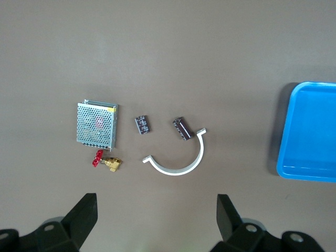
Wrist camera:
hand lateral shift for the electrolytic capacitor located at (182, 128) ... 0.045 metres right
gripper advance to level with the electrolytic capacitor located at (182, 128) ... 0.390 metres
